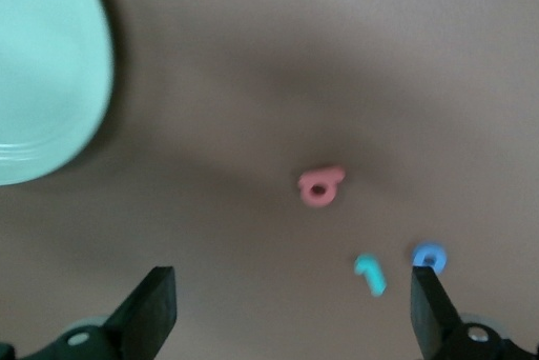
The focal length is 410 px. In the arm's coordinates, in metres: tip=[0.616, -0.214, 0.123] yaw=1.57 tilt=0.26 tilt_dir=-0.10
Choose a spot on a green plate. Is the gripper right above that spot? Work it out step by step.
Green plate: pixel (46, 48)
Going straight down, the gripper lands at: (309, 145)
Offset right in the image ≈ -0.172 m
Offset up in the image ≈ 0.072 m
Image right, in the arm's axes = (cos(yaw), sin(yaw)) = (cos(1.57), sin(1.57)) = (0.001, 1.000)
Image up, in the arm's axes = (-sin(yaw), cos(yaw)) = (-1.000, 0.001)
Move = offset right × image right + offset up × image up = -0.172 × (0.001, 1.000) + 0.072 × (-1.000, 0.001) = (-0.072, -0.172) m
Goal = tip + move = (0.616, -0.214) + (-0.072, -0.172) = (0.544, -0.386) m
Length of the move = √((-0.072)² + (-0.172)²) = 0.186 m
Lined up (within 0.02 m)? 0.186 ≥ 0.02, so no
